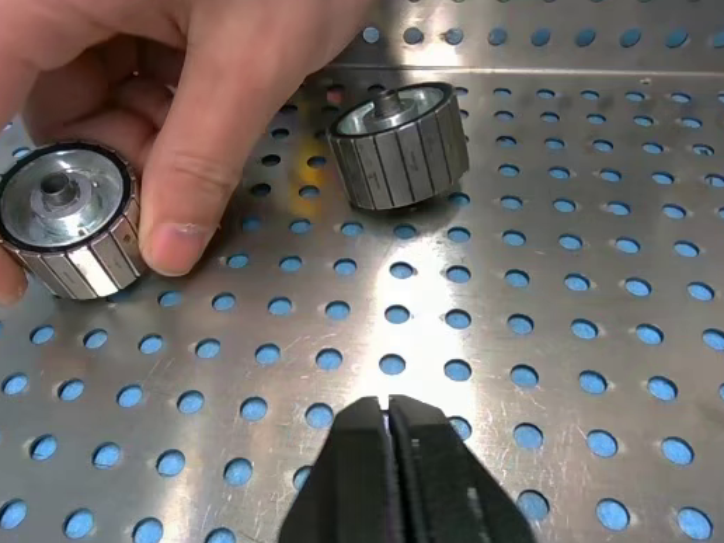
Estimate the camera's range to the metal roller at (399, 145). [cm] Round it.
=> 16 cm
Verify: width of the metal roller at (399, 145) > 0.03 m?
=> yes
